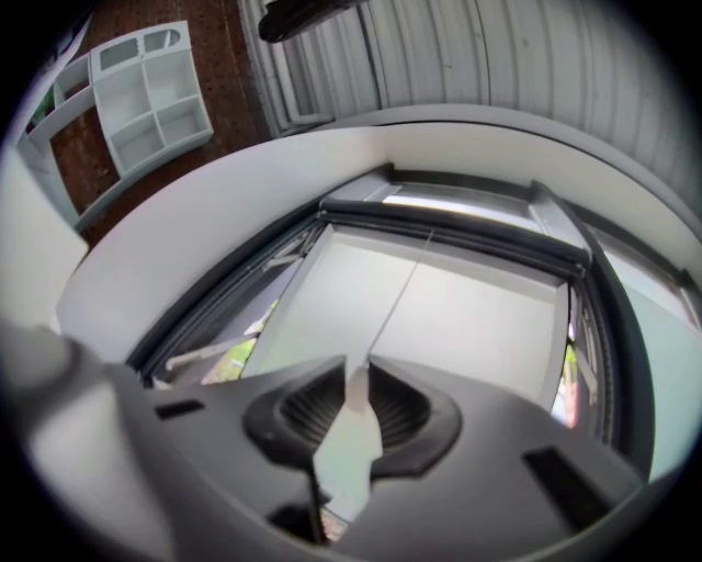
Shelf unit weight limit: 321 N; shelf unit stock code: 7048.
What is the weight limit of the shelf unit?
The shelf unit's weight limit is 321 N.
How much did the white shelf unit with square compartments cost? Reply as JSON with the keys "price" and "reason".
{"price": null, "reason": "The photo doesn't show what the shelf unit cost, so I can't tell."}
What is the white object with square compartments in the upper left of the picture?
A white cubby shelf unit
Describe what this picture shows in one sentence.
A fisheye view past a grey two-jawed gripper shows an open, dark-framed window with a pale panel, set in a white wall, with a white cubby shelf on a brown surface at the upper left.
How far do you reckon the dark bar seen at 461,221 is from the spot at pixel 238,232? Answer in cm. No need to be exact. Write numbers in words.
sixty centimetres
